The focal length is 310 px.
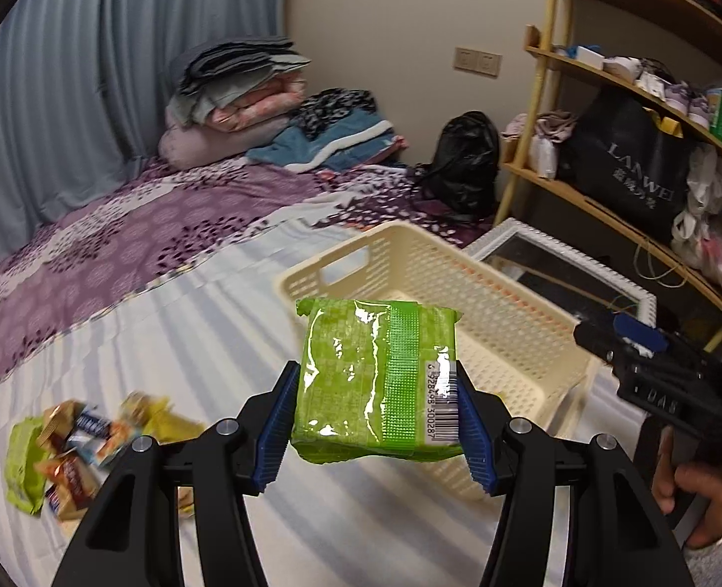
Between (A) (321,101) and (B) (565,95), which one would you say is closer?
(B) (565,95)

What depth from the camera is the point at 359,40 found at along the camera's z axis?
0.998 m

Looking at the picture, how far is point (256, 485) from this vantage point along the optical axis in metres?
0.062

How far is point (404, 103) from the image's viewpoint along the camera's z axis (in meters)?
1.048

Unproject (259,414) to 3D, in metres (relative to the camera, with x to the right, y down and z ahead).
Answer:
(-0.031, 0.036, 0.084)

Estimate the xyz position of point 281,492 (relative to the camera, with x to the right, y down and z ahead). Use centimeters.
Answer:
(-7.3, 18.0, 22.8)

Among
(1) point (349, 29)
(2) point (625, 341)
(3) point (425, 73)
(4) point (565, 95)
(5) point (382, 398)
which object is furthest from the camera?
(1) point (349, 29)

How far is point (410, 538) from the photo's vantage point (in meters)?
0.197

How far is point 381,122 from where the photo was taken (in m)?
1.121

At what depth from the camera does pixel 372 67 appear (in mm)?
1040

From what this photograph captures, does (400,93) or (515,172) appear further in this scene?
(400,93)

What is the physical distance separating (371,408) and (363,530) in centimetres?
19.8

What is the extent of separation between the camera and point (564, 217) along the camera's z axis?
2.679 ft

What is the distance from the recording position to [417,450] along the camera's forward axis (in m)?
0.088

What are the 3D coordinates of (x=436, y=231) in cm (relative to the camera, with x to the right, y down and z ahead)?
(19.6, -16.2, 77.6)

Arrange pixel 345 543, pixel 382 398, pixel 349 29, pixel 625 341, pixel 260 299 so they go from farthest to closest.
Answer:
pixel 349 29
pixel 260 299
pixel 345 543
pixel 625 341
pixel 382 398

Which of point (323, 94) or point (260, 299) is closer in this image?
point (260, 299)

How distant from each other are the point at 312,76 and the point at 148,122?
0.848 m

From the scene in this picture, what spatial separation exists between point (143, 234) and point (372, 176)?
780mm

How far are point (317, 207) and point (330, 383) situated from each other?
0.774 m

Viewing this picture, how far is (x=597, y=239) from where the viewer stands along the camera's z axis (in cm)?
75.7

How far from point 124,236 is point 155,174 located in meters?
0.486

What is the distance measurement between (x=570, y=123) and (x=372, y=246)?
62.4 cm
